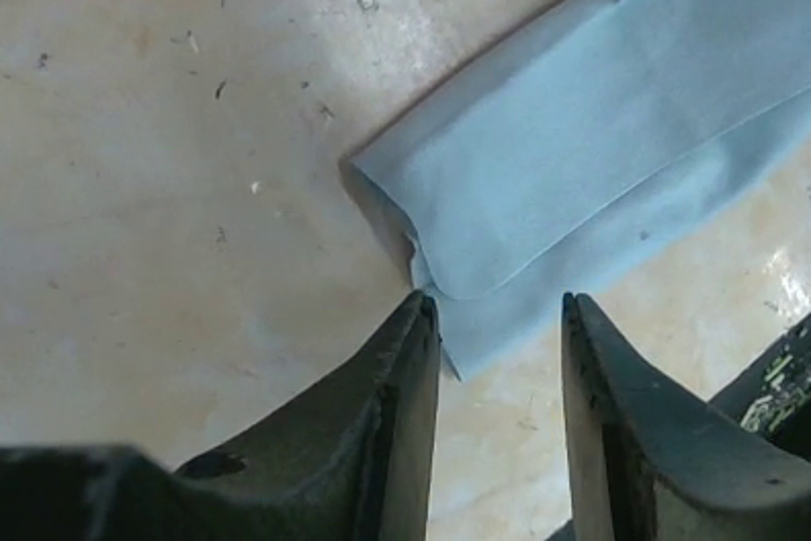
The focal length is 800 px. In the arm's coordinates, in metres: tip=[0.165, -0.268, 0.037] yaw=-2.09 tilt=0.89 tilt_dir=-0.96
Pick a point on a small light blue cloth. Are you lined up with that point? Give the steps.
Small light blue cloth: at (611, 128)
Where the gripper would land if lowered vertically: (454, 295)
Gap right in the picture ≈ 0.036 m
Gap up in the picture ≈ 0.034 m
Picture right, in the arm's axes = (cos(yaw), sin(yaw)) = (cos(-2.09), sin(-2.09)) = (-0.496, -0.868)
Picture up, in the arm's axes = (-sin(yaw), cos(yaw)) = (0.868, -0.496)
Move = gap right · picture right + gap up · picture up = 0.036 · (-0.496, -0.868) + 0.034 · (0.868, -0.496) = (0.012, -0.048) m
Goal = tip + move = (0.165, -0.268) + (0.012, -0.048) = (0.177, -0.316) m
Distance to move = √(0.012² + (-0.048)²) = 0.049 m
Lined up (within 0.02 m)? 0.049 ≥ 0.02, so no
